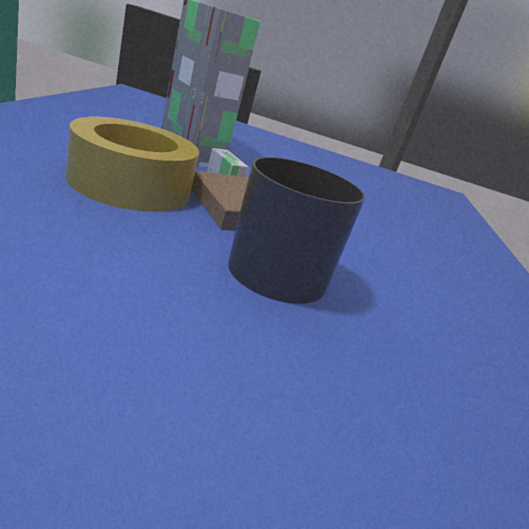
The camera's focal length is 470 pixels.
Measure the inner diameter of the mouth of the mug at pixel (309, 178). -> 82 millimeters
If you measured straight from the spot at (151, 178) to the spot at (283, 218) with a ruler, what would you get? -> 146 millimeters
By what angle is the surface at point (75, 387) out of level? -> 0°
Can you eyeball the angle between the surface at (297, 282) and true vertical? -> 2°
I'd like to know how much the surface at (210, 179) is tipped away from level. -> 0°
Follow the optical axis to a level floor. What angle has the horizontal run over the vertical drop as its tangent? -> 64°
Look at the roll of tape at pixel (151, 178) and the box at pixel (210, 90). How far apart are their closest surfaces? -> 59 millimeters
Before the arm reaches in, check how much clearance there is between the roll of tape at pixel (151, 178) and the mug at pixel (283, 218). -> 82 millimeters
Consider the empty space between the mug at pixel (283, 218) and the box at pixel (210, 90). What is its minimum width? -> 192 millimeters
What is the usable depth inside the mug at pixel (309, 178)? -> 78 millimeters
